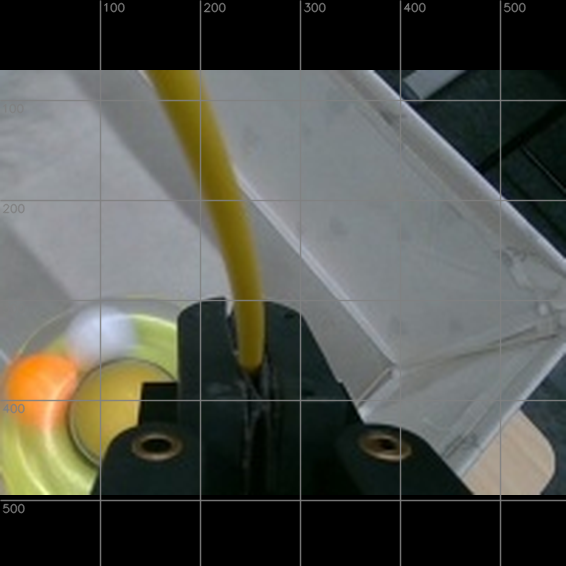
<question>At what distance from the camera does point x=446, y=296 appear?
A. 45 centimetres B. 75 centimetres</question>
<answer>A</answer>
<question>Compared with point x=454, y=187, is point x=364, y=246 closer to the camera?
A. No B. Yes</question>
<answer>A</answer>
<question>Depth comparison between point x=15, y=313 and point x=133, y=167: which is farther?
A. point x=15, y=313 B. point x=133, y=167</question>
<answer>B</answer>
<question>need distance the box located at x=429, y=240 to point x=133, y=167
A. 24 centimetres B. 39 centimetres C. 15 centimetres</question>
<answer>A</answer>
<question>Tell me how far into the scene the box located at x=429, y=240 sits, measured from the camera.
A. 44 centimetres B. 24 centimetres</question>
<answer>A</answer>
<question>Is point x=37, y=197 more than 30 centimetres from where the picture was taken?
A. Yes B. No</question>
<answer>A</answer>
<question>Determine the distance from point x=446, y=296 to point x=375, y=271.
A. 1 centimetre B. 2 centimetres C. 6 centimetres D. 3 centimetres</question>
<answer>C</answer>
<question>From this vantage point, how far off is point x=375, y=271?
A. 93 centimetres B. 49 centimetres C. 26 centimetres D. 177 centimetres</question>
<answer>B</answer>
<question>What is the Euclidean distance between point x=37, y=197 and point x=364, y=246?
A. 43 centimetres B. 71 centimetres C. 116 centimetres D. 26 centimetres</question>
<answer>D</answer>
